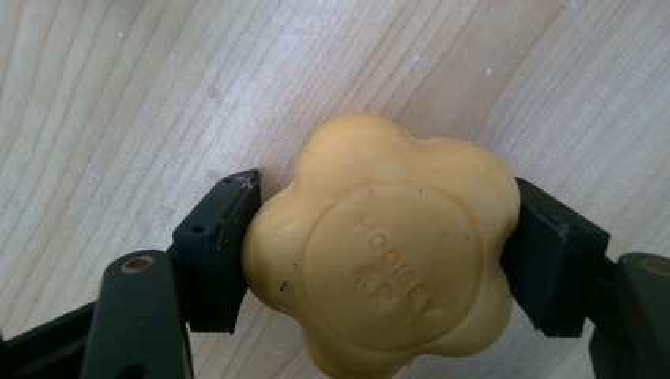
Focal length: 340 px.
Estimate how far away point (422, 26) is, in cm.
9.4
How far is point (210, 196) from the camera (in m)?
0.079
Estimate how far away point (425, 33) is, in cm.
9.4
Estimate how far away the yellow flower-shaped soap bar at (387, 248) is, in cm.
7.0
